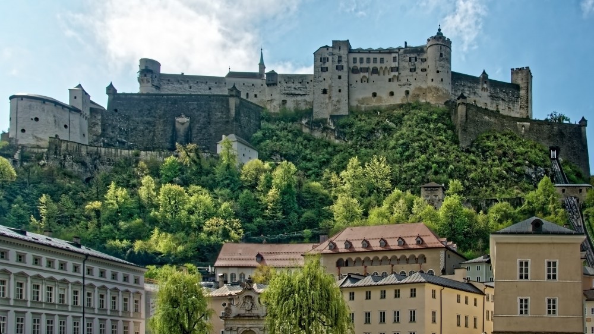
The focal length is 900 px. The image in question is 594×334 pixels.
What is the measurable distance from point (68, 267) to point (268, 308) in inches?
550

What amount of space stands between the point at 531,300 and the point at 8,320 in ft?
101

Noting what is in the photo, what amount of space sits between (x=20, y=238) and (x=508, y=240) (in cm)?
2935

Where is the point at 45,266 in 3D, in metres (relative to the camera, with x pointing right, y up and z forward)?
(-16.31, -6.45, 58.06)

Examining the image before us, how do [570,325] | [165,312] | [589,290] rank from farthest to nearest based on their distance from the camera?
1. [589,290]
2. [165,312]
3. [570,325]

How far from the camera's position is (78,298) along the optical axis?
61.6m

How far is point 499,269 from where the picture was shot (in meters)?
49.4

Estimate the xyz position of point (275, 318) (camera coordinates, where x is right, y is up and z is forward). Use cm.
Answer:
(-143, -1028, 6066)

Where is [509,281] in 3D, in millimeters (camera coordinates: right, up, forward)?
(11718, -6325, 49281)

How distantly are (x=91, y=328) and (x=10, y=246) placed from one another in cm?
1065

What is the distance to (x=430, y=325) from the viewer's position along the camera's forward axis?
6612cm

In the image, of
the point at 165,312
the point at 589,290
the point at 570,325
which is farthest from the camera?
the point at 589,290

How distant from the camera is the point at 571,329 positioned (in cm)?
4822

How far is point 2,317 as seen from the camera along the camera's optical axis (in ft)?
176

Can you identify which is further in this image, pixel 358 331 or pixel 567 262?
pixel 358 331

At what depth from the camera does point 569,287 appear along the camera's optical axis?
4869cm

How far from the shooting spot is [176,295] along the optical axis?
205 feet

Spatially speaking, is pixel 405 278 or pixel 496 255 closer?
pixel 496 255

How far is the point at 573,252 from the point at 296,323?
64.7 ft

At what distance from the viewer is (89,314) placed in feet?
205

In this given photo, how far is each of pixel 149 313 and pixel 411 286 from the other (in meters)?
21.3

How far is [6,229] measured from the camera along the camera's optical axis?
192 feet

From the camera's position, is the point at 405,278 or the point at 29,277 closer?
the point at 29,277
